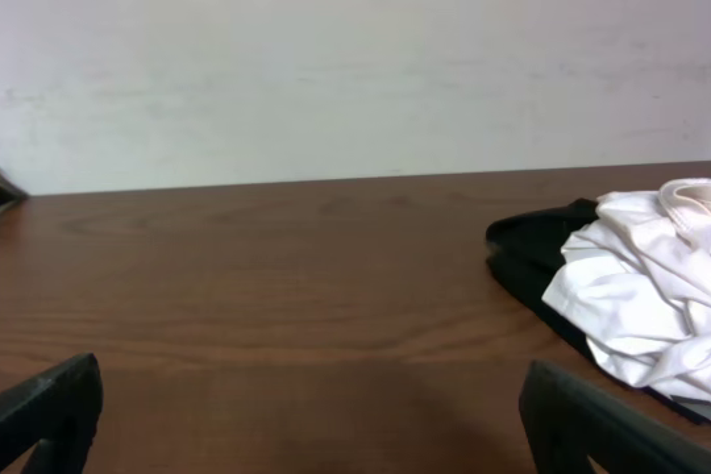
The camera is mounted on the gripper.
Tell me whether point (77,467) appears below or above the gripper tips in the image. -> Below.
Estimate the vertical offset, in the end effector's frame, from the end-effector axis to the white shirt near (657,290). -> Down by 7.6 cm.
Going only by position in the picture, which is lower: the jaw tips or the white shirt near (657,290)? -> The jaw tips.
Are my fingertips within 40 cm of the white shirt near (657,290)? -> Yes.
